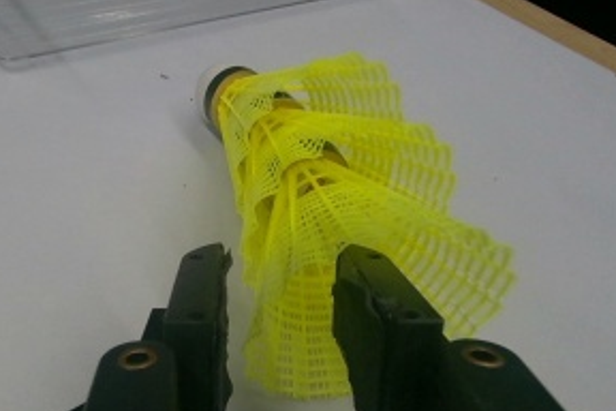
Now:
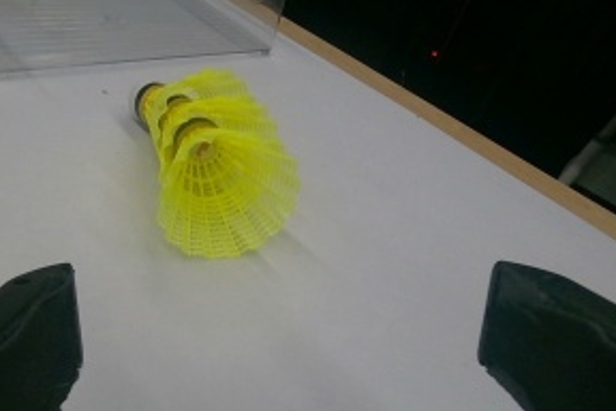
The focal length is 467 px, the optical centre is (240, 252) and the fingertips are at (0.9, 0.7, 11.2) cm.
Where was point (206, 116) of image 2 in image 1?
[328, 140]
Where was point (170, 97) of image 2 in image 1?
[263, 94]
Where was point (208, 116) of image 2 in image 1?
[332, 141]
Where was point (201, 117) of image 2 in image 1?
[320, 142]
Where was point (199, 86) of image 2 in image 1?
[314, 83]
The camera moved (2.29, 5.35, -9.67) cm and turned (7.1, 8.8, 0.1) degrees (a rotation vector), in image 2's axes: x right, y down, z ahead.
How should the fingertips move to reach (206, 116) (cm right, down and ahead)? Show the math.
Same point in image 1: (328, 140)
Lens distortion: small
Corrected for the turn = (328, 140) rotated by (-7.1, -8.8, -0.1) degrees = (254, 201)
Parallax in y = 201 − 116 = 85 px
Pixels from centre = 201 − 252 = -51 px
Depth = (focal length × move down − pixels from centre × move ahead) / parallax = (467 × 5.35 − (-51) × (-9.67)) / 85 = (2498.45 − 493.17) / 85 = 2005.28 / 85 = 23.6 cm
Right of the camera = (x − centre x) × depth / focal length = (206 − 240) × 23.6 / 467 = -1.7 cm
Down from the camera = (y − centre y) × depth / focal length = (116 − 252) × 23.6 / 467 = -6.9 cm
From the fingertips = (right, down, depth) − fingertips = (-1.7, -6.9, 23.6) − (0.9, 0.7, 11.2) = (-2.6, -7.6, 12.4) cm
Is that point where the fingertips would close? no
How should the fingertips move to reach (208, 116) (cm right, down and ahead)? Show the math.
Same point in image 1: (332, 141)
Lens distortion: small
Corrected for the turn = (332, 141) rotated by (-7.1, -8.8, -0.1) degrees = (258, 202)
Parallax in y = 202 − 116 = 86 px
Pixels from centre = 202 − 252 = -50 px
Depth = (focal length × move down − pixels from centre × move ahead) / parallax = (467 × 5.35 − (-50) × (-9.67)) / 86 = (2498.45 − 483.5) / 86 = 2014.95 / 86 = 23.4 cm
Right of the camera = (x − centre x) × depth / focal length = (208 − 240) × 23.4 / 467 = -1.6 cm
Down from the camera = (y − centre y) × depth / focal length = (116 − 252) × 23.4 / 467 = -6.8 cm
From the fingertips = (right, down, depth) − fingertips = (-1.6, -6.8, 23.4) − (0.9, 0.7, 11.2) = (-2.5, -7.5, 12.2) cm
Is that point where the fingertips would close? no
